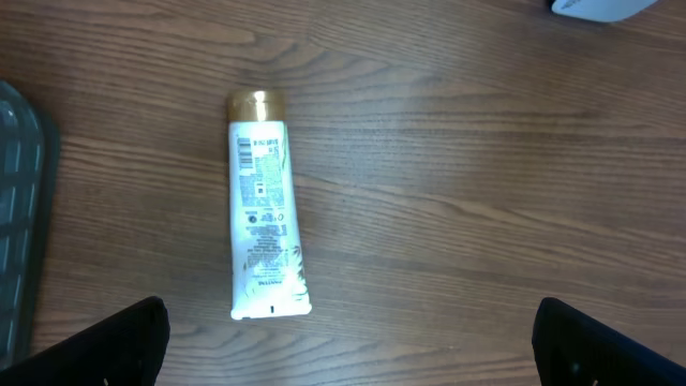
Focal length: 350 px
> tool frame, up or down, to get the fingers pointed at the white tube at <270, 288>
Down.
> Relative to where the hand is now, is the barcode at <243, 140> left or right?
Left.
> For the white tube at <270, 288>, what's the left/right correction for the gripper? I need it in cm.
Left: 6.8 cm.
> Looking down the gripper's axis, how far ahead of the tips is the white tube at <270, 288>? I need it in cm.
18.2 cm.
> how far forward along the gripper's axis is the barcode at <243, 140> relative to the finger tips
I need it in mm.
209 mm.
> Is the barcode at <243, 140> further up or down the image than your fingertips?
Up.
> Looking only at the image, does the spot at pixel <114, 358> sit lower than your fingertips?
Yes.
